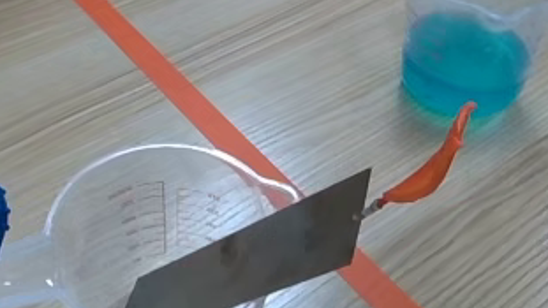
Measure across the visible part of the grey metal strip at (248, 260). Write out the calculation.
Real span ≈ 2.3 cm
Edge pixels: (236, 233), (265, 295)
Apparent span = sqrt((265 - 236)^2 + (295 - 233)^2) = 68 px
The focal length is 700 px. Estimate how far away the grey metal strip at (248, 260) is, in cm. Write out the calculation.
Depth = focal length * real span / apparent span = 700 * 2.3 / 68 = 23.7 cm
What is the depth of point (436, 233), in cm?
37.9
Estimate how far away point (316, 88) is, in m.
0.46
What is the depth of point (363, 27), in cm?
50.0
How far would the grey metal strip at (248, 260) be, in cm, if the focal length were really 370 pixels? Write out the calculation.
Depth = focal length * real span / apparent span = 370 * 2.3 / 68 = 12.5 cm
